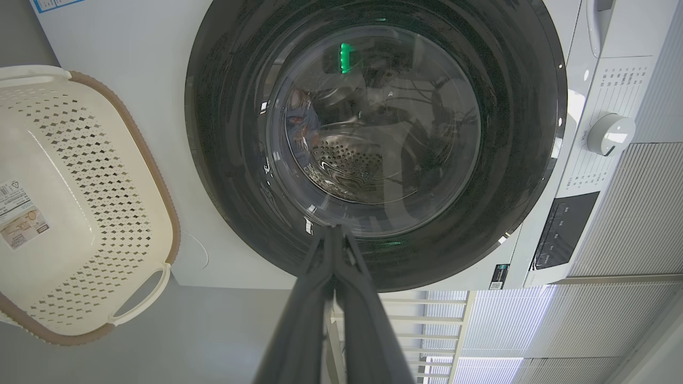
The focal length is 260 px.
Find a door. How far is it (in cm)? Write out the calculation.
Position in the image: (224, 107)
Endpoints: (190, 146), (554, 146)
Size in pixels = 554 - 190 = 364 px
Actual size ≈ 44.5 cm
Distance from the camera = focal length * actual size / size in pixels = 260 * 44.5 / 364 = 31.8 cm
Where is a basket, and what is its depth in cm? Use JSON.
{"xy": [90, 176], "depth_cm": 38.4}
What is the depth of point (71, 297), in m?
0.329
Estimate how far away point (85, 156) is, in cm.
37.0
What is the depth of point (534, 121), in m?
0.282
